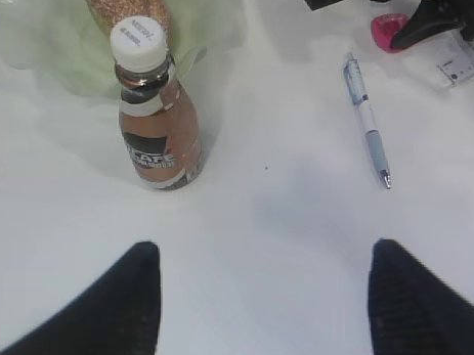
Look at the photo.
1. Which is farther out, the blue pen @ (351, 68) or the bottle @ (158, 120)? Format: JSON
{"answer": "blue pen"}
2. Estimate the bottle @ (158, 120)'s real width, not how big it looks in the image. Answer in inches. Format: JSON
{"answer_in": 1.9}
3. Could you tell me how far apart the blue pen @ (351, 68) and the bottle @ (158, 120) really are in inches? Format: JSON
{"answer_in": 8.7}
